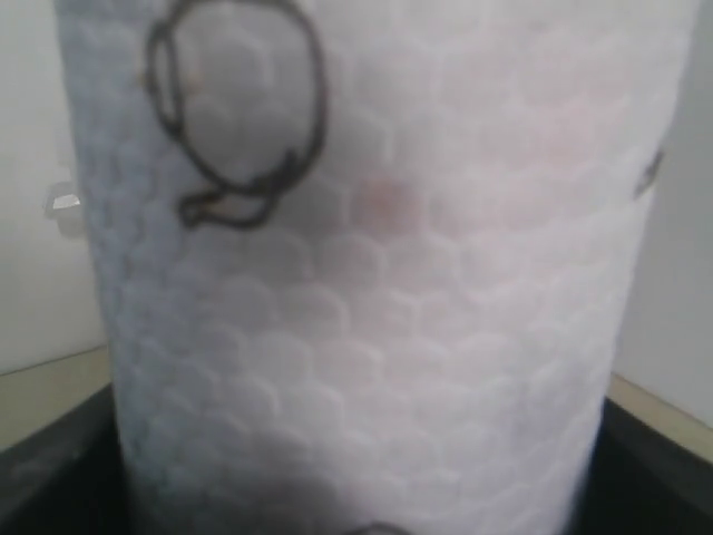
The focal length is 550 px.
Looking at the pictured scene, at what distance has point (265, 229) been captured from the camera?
0.056 metres

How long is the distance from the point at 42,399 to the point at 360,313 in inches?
24.82

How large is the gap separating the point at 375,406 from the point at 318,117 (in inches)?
1.24

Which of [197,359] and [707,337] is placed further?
[707,337]

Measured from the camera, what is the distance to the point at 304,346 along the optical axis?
0.193 ft

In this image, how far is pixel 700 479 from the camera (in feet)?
0.220

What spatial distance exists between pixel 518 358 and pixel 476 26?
0.035 meters

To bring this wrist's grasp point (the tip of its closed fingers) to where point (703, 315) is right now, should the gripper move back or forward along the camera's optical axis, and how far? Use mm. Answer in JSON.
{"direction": "forward", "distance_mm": 367}

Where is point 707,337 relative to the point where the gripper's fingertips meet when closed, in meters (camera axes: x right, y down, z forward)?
(0.312, 0.049, 0.369)

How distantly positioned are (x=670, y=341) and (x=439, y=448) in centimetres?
54.7

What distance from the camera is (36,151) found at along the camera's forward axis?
534 millimetres

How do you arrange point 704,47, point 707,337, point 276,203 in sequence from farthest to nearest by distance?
1. point 707,337
2. point 704,47
3. point 276,203

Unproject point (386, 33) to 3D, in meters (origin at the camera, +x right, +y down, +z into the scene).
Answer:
(0.003, -0.019, 0.049)

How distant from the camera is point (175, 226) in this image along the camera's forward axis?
0.190 feet

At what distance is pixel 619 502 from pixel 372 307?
0.046m

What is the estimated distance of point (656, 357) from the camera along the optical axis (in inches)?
21.31

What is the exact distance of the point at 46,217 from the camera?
1.854ft

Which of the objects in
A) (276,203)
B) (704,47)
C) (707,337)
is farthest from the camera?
(707,337)

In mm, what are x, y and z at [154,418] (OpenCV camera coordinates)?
(-25, 21, 68)

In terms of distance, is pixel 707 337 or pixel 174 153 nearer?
pixel 174 153

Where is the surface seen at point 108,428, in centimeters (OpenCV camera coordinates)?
(-3.4, 2.5, 7.7)

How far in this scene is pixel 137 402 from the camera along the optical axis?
6.9cm

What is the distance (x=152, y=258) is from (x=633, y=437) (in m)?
0.066

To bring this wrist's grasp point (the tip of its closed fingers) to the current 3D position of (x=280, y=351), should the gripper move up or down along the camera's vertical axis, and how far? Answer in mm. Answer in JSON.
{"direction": "up", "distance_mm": 20}

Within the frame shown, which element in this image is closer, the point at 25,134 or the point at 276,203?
the point at 276,203

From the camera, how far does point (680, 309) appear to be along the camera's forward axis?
0.506 metres

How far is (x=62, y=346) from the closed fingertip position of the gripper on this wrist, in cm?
61.4
